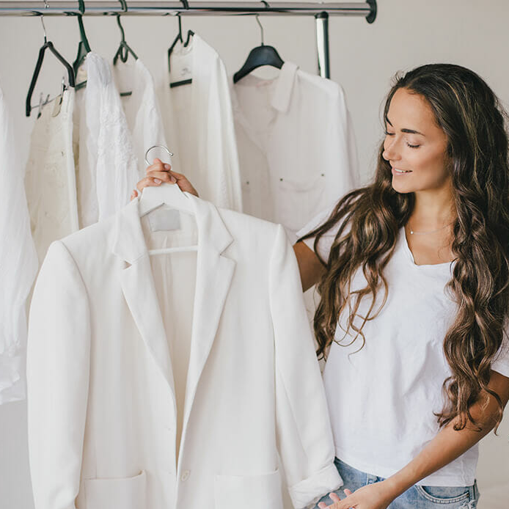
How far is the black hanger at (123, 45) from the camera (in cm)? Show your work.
Endpoints: (116, 15), (135, 60)
True span ≈ 11.5 cm
Span in pixels = √((135 - 116)² + (60 - 15)²) = 49 px
Focal length ≈ 700 px
Distance = focal length · true span / span in pixels = 700 · 11.5 / 49 = 164.3 cm
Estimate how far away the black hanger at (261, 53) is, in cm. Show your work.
Endpoints: (258, 16), (233, 83)
True span ≈ 18.1 cm
Span in pixels = √((258 - 233)² + (83 - 16)²) = 72 px
Distance = focal length · true span / span in pixels = 700 · 18.1 / 72 = 176.0 cm
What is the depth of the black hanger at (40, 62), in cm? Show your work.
Endpoints: (43, 17), (26, 116)
True span ≈ 22.9 cm
Span in pixels = √((43 - 26)² + (116 - 17)²) = 100 px
Distance = focal length · true span / span in pixels = 700 · 22.9 / 100 = 160.3 cm
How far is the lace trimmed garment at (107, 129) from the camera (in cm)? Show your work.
Endpoints: (97, 52), (100, 221)
True span ≈ 37.1 cm
Span in pixels = √((100 - 97)² + (221 - 52)²) = 169 px
Distance = focal length · true span / span in pixels = 700 · 37.1 / 169 = 153.7 cm
